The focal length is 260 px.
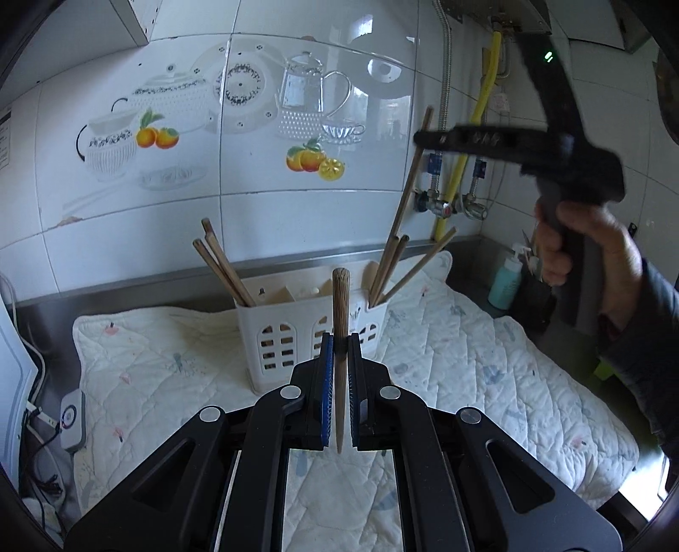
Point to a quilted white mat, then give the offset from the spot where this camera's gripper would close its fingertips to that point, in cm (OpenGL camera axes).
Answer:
(488, 361), offset (25.0, -11.4, -24.8)

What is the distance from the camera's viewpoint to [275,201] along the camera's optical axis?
380 mm

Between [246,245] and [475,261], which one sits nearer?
[246,245]

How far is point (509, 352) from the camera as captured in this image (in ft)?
1.289

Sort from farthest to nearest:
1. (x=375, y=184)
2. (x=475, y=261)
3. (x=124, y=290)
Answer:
(x=475, y=261) → (x=375, y=184) → (x=124, y=290)

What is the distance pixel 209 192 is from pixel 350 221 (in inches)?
9.68

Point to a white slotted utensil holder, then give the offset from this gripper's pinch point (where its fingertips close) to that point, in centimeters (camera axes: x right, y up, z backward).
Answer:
(310,336), offset (-3.5, -3.5, -15.9)

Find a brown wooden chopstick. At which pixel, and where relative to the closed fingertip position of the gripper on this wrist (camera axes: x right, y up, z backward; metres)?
(340, 306), offset (0.000, 0.019, 0.005)

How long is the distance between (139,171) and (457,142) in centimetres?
37.5

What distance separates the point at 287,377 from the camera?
1.007ft

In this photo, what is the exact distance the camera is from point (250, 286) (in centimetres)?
29.3

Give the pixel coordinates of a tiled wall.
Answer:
(255,178)

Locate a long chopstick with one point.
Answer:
[410,187]

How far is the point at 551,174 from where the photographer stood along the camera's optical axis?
110 millimetres

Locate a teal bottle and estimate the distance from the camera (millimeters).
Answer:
(505, 280), 528 millimeters

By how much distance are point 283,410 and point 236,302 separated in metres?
0.190

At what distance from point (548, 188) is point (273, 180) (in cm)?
34.6

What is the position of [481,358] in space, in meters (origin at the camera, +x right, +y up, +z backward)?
(0.239, -0.143, -0.387)

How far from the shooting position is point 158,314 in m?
0.322

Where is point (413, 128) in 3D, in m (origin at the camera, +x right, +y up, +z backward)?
(0.135, 0.276, -0.429)

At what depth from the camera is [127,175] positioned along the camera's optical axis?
9.79 inches

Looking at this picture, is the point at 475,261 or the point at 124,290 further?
the point at 475,261

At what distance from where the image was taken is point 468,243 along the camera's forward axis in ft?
2.040
